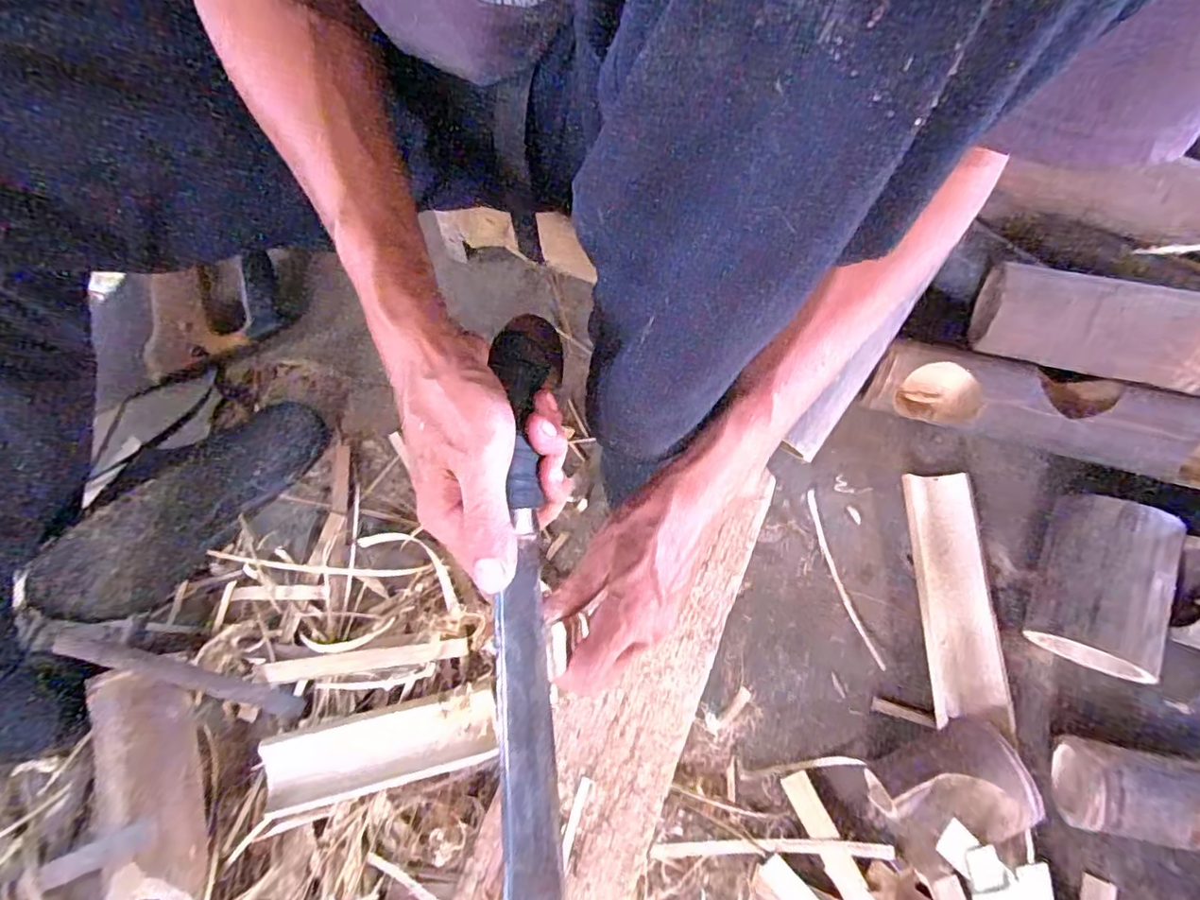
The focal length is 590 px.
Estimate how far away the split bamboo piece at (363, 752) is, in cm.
46.9
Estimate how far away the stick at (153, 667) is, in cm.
48.2
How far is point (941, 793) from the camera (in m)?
0.405
